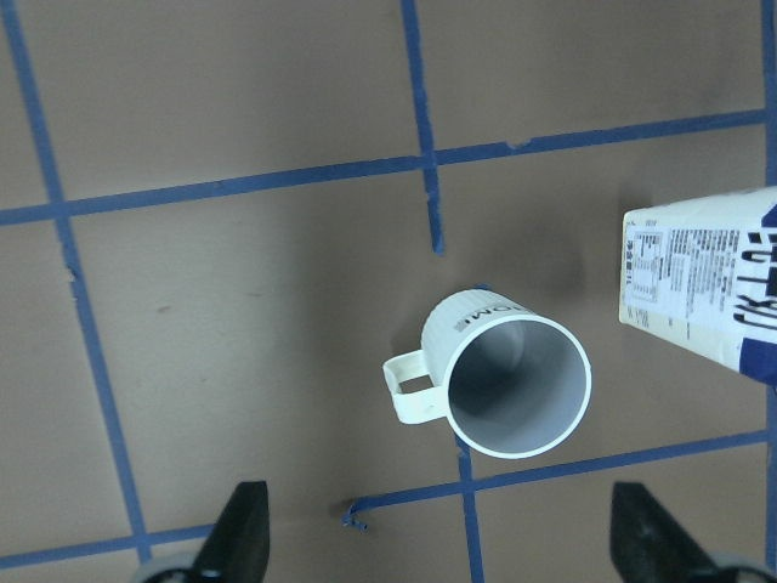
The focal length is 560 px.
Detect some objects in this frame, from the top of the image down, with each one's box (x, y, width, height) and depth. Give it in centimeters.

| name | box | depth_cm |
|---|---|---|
| white and blue carton | [619, 187, 158, 198] | 30.9 |
| white mug | [384, 289, 207, 170] | 40.8 |

